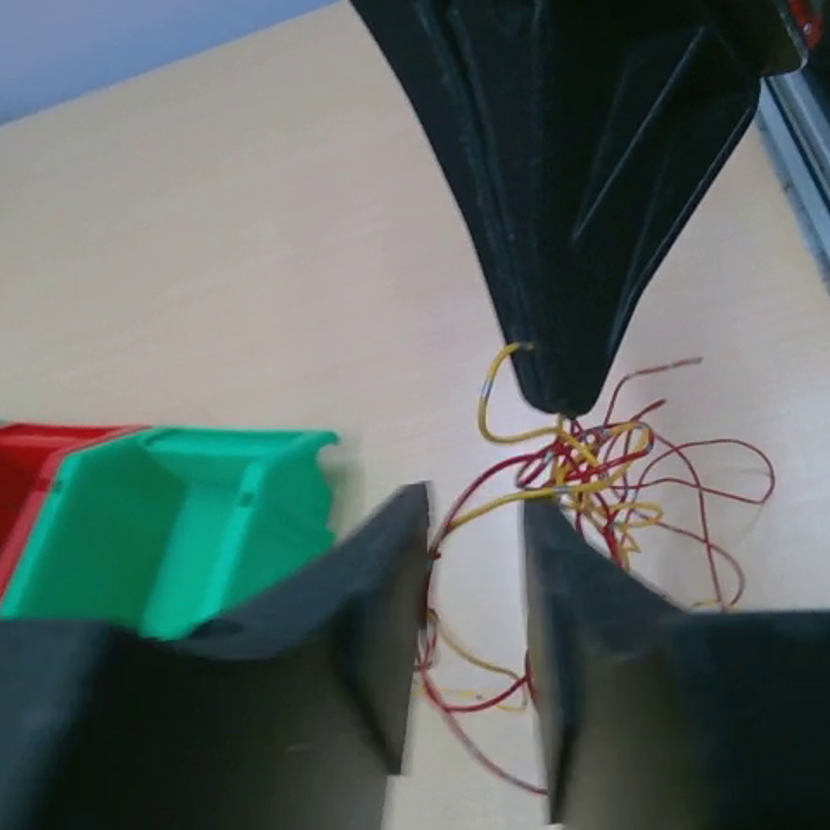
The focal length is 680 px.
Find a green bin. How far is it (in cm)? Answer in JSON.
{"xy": [168, 526], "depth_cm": 39.1}
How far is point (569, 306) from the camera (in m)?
0.136
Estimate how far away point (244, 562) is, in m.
0.110
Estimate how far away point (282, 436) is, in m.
0.360
